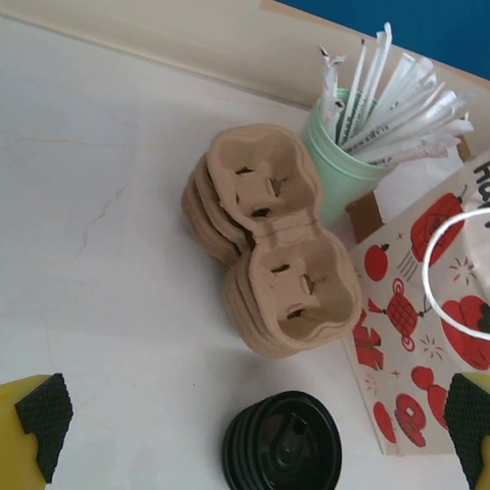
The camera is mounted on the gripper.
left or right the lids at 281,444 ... right
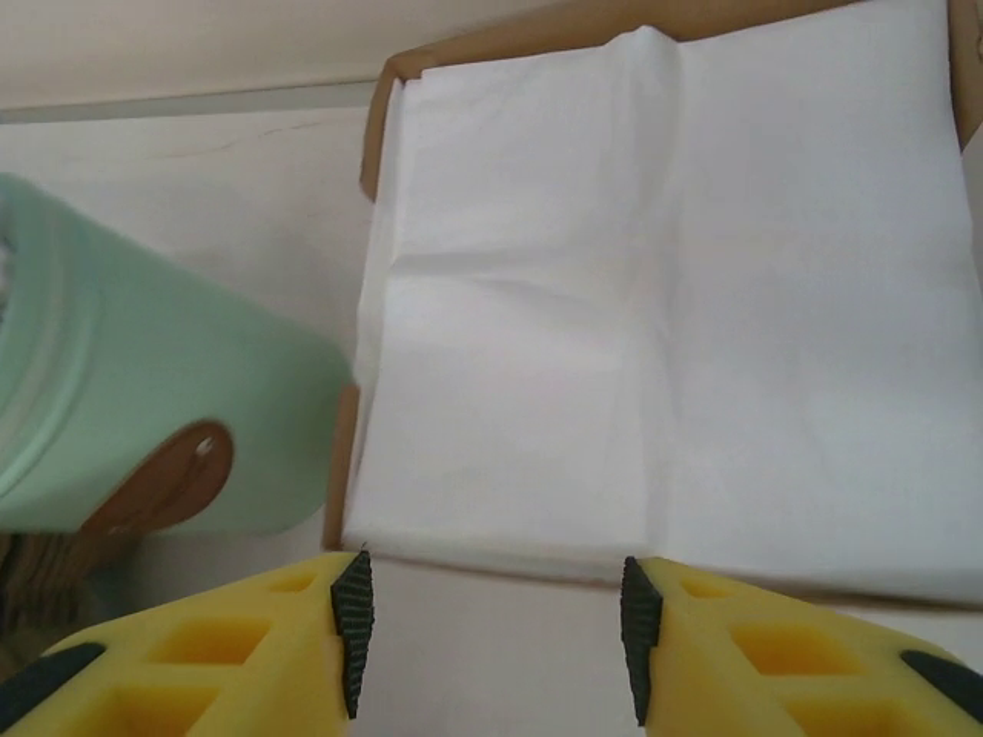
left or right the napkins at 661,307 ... right
